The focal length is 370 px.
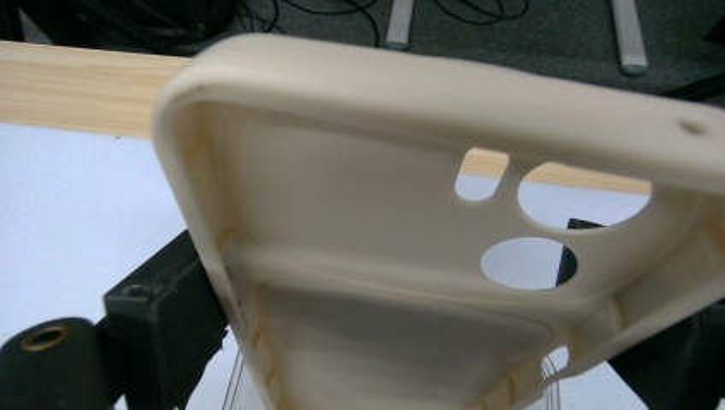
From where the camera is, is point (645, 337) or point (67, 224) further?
point (67, 224)

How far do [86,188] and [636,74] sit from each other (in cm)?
144.8

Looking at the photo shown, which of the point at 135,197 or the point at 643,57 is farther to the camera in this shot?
the point at 643,57

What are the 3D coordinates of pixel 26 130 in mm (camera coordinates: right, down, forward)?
(-231, -52, 255)

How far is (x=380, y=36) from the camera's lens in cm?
124.1

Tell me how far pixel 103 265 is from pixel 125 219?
0.096 ft

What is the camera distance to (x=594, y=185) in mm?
243

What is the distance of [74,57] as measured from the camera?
296 millimetres

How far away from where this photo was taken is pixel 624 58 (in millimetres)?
1143

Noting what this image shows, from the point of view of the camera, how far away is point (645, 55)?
1.158 meters

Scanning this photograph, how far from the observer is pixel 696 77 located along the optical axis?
1.142 metres

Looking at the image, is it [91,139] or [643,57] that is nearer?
[91,139]

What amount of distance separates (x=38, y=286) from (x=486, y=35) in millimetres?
1344

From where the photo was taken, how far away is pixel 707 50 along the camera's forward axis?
1178 millimetres

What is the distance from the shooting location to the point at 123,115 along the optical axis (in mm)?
264

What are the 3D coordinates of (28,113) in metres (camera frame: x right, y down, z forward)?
(-0.238, -0.066, 0.264)

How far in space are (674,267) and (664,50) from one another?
5.069 ft

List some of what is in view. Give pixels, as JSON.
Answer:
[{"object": "beige phone case", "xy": [359, 197]}]
